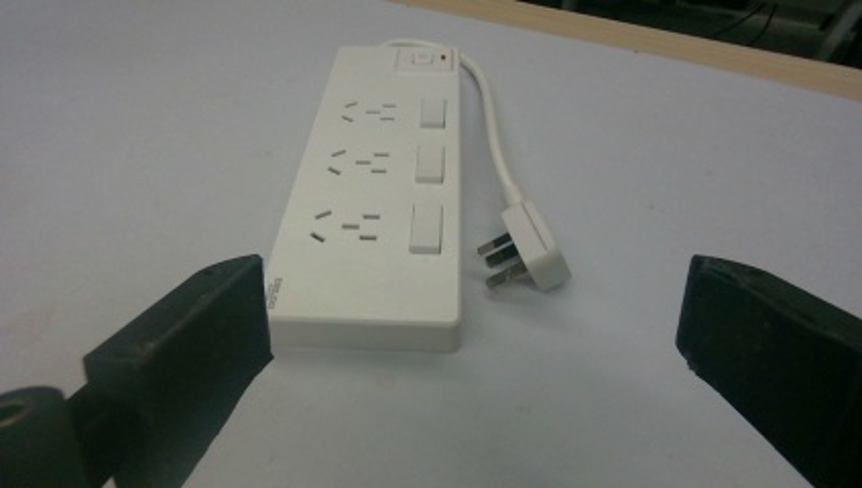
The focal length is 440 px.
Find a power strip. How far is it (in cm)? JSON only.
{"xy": [362, 269], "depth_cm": 19.4}
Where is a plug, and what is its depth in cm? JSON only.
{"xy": [525, 245], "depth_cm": 19.3}
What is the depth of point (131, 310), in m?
0.209
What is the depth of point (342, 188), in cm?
22.4
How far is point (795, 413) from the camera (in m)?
0.069
